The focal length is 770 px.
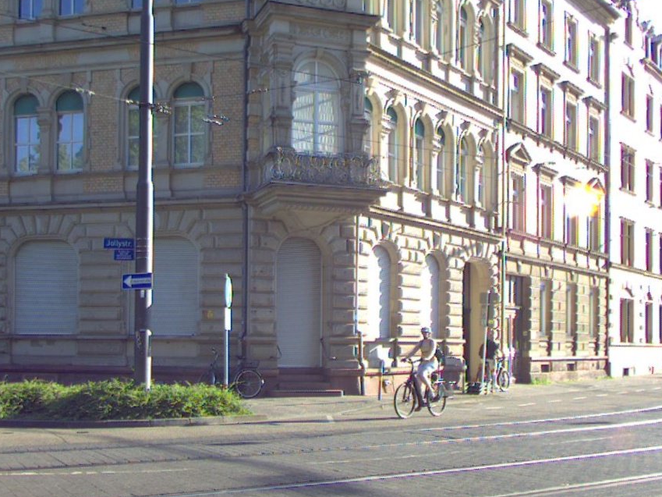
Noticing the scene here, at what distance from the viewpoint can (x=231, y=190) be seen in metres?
20.1

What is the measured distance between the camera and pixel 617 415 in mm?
17383

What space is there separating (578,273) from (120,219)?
21.8m

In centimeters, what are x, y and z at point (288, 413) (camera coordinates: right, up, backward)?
(-92, -344, -1647)

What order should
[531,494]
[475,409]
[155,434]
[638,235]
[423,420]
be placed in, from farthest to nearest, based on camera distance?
[638,235], [475,409], [423,420], [155,434], [531,494]

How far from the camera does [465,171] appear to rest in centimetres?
2731

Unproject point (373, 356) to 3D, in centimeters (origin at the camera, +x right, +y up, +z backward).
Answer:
(117, -297, -2201)

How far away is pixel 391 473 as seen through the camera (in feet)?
28.9

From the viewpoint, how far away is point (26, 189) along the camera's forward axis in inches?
817

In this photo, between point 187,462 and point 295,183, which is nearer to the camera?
point 187,462

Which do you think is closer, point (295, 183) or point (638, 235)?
point (295, 183)

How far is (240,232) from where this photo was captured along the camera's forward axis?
1981 centimetres

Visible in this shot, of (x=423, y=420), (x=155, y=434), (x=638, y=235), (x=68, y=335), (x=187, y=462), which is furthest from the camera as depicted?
(x=638, y=235)

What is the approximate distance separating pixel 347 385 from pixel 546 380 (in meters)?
12.8

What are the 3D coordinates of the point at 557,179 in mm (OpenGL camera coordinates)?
(9031, 2595, -33544)

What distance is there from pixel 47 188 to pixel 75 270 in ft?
7.85

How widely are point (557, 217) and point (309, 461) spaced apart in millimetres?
25816

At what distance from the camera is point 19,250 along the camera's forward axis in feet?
67.8

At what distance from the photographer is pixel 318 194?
19.1 m

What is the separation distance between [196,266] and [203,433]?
27.2ft

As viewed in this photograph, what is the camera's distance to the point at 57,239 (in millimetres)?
20617

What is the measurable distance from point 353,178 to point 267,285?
338 cm

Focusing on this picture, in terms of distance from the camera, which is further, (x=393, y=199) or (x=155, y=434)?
(x=393, y=199)
